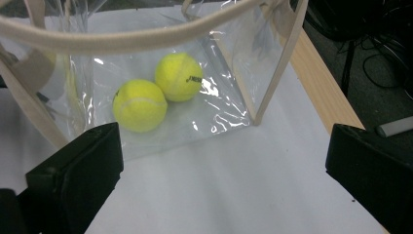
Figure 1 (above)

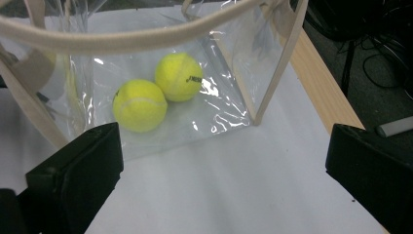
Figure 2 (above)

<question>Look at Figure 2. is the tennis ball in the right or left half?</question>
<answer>left</answer>
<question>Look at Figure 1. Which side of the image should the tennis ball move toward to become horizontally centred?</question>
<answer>right</answer>
